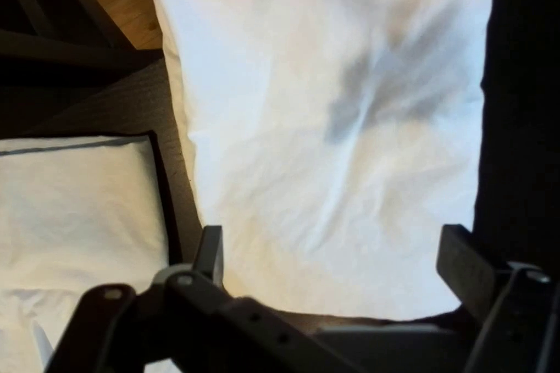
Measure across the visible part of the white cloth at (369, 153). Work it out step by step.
Physical span: about 17.6 cm
Edges: (184, 153), (478, 153)
Span in pixels = 478 - 184 = 294 px
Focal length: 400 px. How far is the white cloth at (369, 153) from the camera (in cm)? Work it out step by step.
Depth = focal length * physical span / span in pixels = 400 * 17.6 / 294 = 23.9 cm
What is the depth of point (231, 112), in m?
0.236
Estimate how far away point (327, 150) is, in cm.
24.0
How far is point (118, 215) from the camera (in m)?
0.329
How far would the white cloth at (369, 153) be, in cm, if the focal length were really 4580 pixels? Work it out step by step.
Depth = focal length * physical span / span in pixels = 4580 * 17.6 / 294 = 274.2 cm
